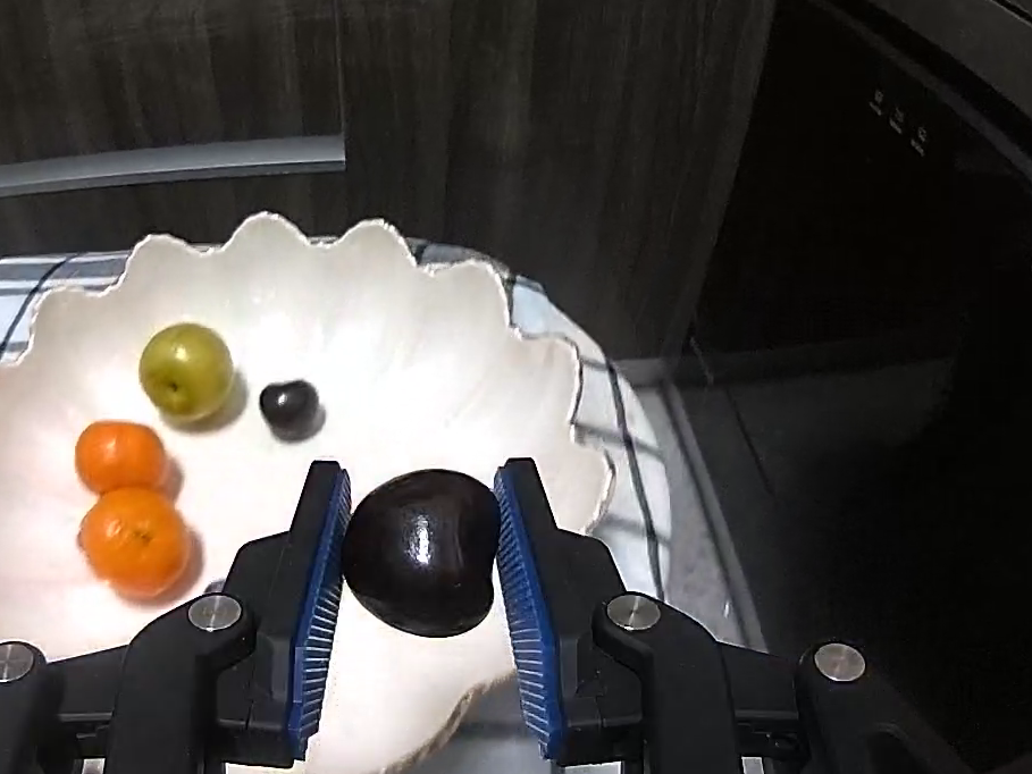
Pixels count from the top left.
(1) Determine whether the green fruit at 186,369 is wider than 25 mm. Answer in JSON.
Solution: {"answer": true}
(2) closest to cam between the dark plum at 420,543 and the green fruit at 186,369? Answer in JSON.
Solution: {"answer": "dark plum"}
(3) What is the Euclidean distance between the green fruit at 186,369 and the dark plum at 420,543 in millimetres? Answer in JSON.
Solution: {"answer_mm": 239}
